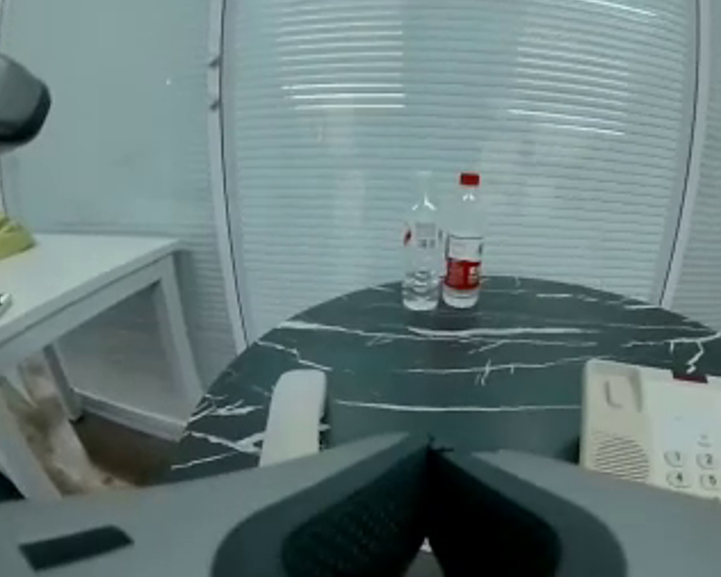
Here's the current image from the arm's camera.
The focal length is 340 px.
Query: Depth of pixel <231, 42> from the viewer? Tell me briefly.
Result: Somewhere near 67.4 cm.
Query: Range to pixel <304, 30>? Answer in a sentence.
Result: I'd say 63.5 cm.
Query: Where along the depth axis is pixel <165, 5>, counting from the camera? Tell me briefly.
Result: Close to 65.6 cm.
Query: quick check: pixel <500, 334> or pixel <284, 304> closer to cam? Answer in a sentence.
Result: Pixel <500, 334> sits closer.
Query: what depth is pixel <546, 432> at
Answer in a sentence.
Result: That's 29.9 cm.
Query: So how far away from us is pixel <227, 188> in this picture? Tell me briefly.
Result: Depth: 79.6 cm.
